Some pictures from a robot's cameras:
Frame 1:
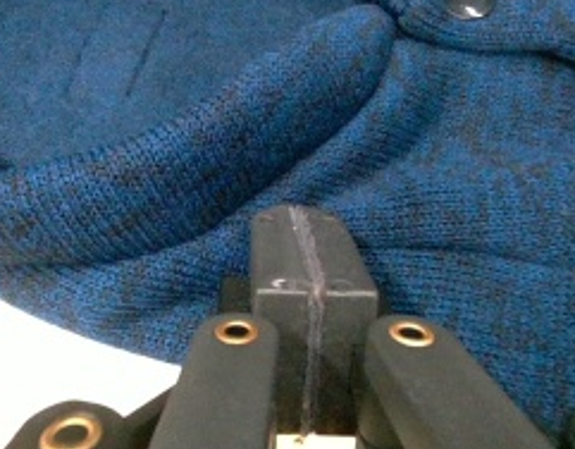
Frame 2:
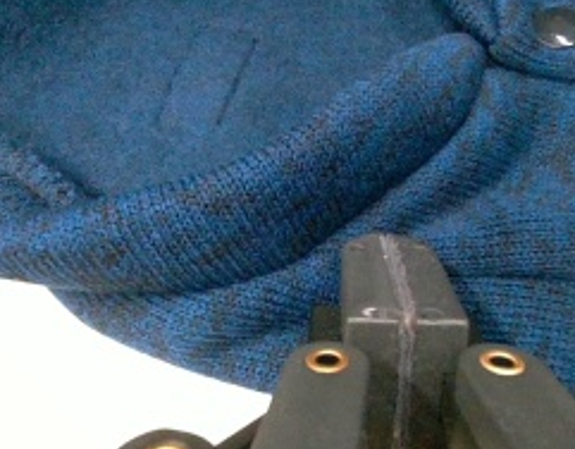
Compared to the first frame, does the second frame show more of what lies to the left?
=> yes
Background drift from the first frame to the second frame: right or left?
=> right
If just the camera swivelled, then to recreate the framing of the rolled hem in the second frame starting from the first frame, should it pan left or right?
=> left
